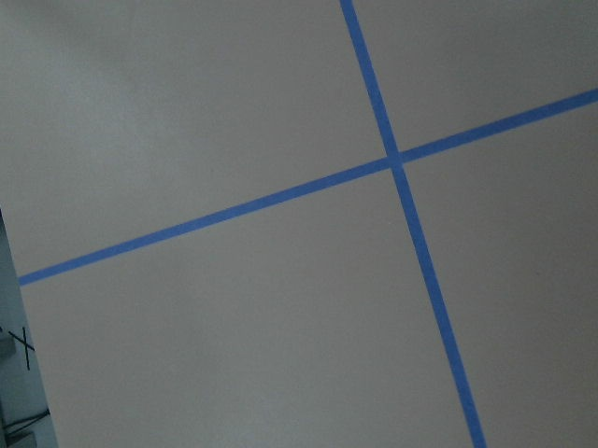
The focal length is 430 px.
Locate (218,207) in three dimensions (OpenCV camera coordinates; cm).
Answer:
(-7.4, -1.7, 39.6)

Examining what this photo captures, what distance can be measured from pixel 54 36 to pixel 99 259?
0.23 metres

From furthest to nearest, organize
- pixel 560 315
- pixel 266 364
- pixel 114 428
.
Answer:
1. pixel 114 428
2. pixel 266 364
3. pixel 560 315

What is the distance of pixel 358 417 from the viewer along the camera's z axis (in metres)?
0.37

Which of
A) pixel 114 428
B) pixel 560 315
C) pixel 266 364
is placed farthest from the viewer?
pixel 114 428

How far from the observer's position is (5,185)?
17.68 inches

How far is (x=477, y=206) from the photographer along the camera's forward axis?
346 mm

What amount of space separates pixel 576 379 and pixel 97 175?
1.480 ft

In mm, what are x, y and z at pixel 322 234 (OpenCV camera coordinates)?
(20, 7, 375)

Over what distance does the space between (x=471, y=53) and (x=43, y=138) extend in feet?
1.34

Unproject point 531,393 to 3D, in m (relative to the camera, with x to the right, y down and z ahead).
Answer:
(0.180, 0.130, 0.337)

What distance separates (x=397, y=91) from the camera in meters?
0.36

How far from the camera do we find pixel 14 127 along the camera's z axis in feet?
1.46

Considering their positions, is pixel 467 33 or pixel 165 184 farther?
pixel 165 184

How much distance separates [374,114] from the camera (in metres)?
0.36

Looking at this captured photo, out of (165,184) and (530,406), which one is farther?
(165,184)

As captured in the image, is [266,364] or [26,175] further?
[26,175]

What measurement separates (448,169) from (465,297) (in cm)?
10.4

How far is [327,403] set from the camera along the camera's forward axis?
0.37 m

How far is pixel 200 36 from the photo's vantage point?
40.0cm

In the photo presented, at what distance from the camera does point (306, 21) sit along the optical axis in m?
0.38

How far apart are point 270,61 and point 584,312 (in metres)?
0.33

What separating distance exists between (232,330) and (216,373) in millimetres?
43
